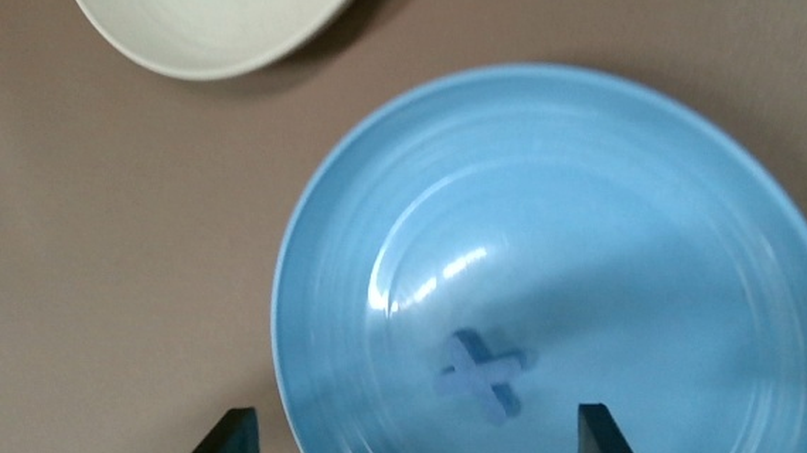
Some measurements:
Operator: How far to go forward till I'm level with the blue X-shaped letter at (482, 377)? (in centimetres) A rough figure will do. Return JSON.
Robot: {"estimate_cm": 5}
Operator: If you want to line up with the blue X-shaped letter at (482, 377), is it a left or a right move? Return JSON.
Robot: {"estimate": "right"}
